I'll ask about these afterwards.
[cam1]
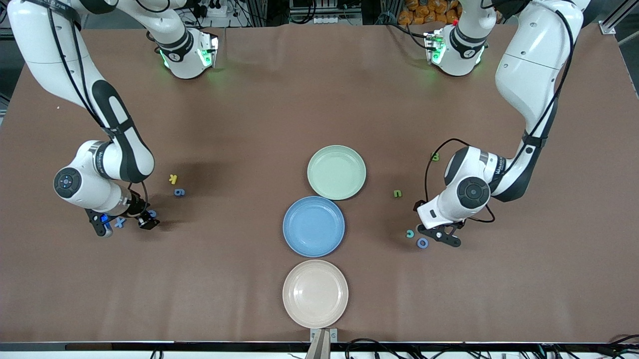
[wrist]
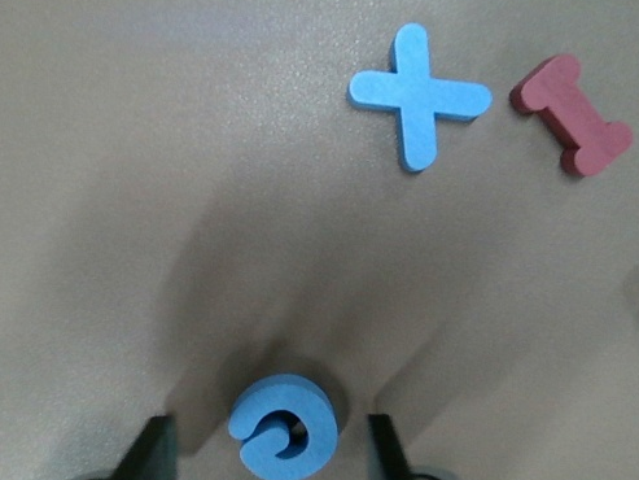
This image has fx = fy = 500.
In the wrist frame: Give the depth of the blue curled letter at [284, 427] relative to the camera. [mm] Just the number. 150
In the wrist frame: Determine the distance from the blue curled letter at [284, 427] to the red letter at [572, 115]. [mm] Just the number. 120
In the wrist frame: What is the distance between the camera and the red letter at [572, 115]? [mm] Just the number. 137
